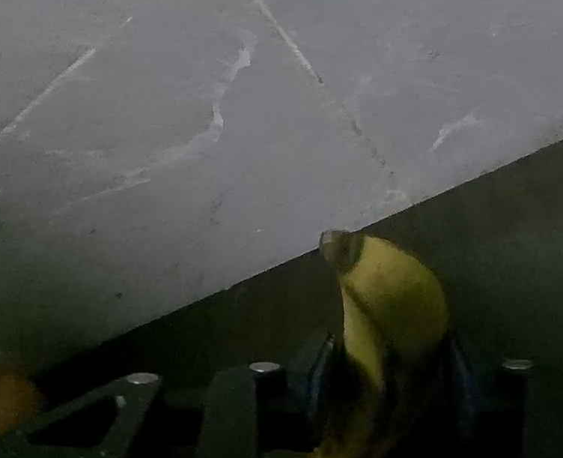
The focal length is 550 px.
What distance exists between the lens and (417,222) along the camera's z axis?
251mm

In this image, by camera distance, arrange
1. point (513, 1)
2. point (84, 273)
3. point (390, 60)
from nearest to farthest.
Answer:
point (513, 1) → point (390, 60) → point (84, 273)

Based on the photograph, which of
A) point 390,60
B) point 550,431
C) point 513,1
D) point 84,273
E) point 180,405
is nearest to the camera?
point 550,431

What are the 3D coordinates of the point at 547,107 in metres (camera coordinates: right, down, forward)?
(0.112, -0.052, 0.217)

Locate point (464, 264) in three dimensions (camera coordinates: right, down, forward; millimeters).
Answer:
(74, 15, 223)

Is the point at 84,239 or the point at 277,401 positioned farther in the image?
the point at 84,239

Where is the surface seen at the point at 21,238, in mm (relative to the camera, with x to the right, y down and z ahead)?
(-145, 7, 288)

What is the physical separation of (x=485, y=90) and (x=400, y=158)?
48 mm

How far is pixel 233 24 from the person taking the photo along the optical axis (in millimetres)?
196

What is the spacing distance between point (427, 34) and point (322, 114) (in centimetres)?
5.4

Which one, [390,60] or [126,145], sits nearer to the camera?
[390,60]

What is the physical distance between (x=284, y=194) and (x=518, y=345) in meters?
0.124

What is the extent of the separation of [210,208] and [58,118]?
84 mm

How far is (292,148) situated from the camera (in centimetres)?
23.9

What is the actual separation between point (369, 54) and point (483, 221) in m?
0.086

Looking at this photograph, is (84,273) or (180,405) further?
(84,273)

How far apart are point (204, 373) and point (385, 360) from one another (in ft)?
0.533

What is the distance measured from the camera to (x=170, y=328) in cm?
31.5

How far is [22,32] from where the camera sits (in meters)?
0.197

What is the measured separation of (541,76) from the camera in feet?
0.676

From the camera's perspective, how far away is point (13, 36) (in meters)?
0.198

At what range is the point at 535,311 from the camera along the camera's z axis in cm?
19.2

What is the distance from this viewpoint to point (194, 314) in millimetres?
309
